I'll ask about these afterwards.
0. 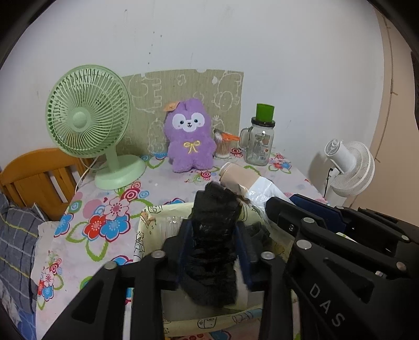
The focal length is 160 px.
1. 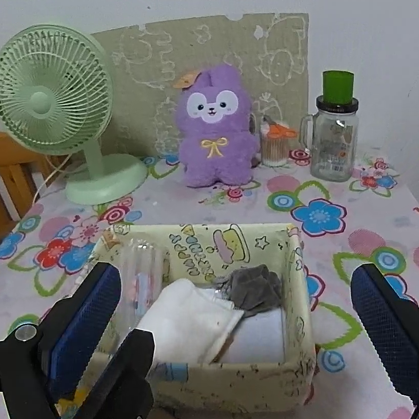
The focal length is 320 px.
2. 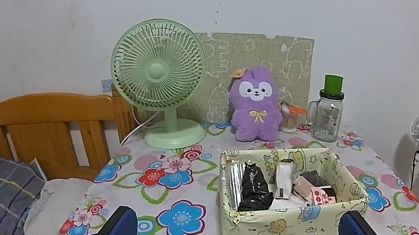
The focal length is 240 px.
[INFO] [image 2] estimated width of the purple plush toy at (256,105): 0.13 meters
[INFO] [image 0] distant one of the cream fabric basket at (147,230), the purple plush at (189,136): the purple plush
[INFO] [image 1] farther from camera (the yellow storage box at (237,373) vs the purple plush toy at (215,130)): the purple plush toy
